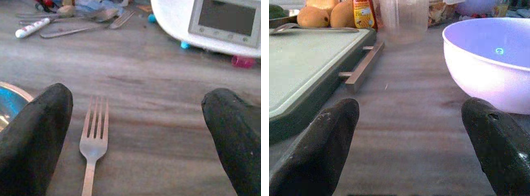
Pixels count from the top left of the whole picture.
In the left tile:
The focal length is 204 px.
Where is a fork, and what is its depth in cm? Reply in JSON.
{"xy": [92, 147], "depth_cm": 16.9}
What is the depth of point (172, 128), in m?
0.203
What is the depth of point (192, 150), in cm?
18.4
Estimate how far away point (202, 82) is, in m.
0.284
